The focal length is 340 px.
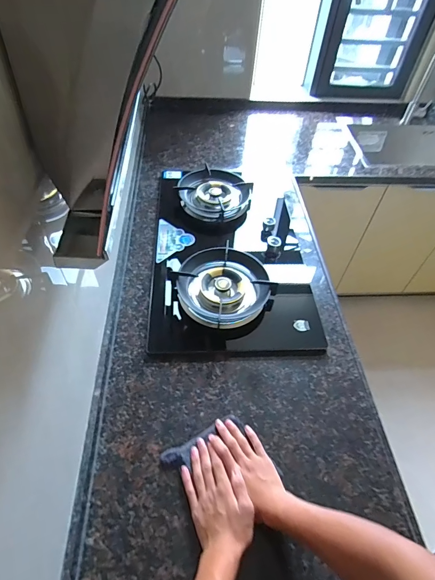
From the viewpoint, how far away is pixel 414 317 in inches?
70.06

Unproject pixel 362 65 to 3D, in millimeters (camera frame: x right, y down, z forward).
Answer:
(668, -1035, 1583)

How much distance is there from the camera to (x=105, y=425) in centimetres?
68.5

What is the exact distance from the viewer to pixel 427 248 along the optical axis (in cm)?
157.1

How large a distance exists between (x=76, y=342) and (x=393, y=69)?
5.653 feet

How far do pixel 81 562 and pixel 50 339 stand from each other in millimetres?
464

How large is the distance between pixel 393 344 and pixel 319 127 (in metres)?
1.176

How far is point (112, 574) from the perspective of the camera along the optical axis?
0.546 metres

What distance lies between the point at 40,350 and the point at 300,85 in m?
1.614

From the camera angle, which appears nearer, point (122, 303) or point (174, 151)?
point (122, 303)

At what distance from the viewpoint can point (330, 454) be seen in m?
0.672

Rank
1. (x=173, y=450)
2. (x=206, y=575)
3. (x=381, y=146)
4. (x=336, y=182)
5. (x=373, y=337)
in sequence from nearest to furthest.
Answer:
(x=206, y=575) < (x=173, y=450) < (x=336, y=182) < (x=381, y=146) < (x=373, y=337)

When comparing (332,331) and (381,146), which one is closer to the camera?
(332,331)

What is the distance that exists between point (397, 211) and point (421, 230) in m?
0.141

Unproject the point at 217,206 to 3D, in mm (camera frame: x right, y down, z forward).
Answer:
(1, -268, 1094)

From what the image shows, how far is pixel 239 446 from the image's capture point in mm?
649

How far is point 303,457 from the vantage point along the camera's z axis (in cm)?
67.0

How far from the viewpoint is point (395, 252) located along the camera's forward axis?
5.409ft

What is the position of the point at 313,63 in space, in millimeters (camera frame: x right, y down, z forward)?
(421, -990, 1499)

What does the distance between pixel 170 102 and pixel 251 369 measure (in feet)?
3.988

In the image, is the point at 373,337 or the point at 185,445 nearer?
the point at 185,445

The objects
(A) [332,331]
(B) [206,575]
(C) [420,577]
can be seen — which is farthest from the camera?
(A) [332,331]

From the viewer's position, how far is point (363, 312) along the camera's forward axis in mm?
1926
